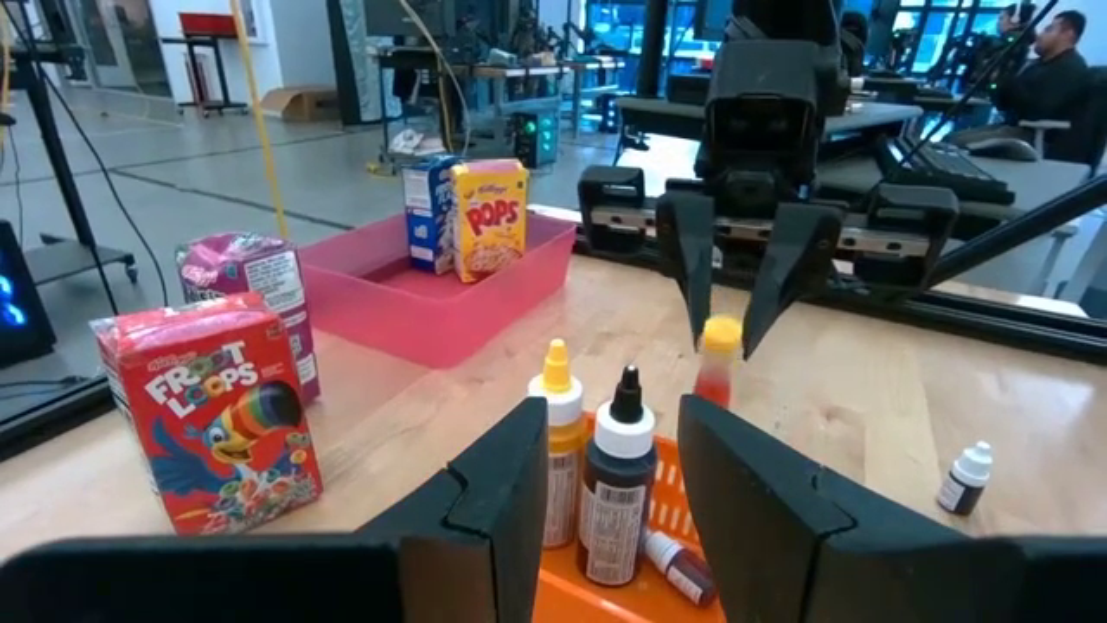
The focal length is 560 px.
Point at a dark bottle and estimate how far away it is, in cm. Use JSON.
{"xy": [620, 461], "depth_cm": 25.4}
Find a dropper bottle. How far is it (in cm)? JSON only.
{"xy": [556, 383], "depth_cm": 26.9}
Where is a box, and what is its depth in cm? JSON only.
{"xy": [198, 357], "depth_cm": 26.3}
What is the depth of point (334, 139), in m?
5.38
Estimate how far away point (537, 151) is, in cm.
480.4
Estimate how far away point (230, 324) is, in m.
0.27
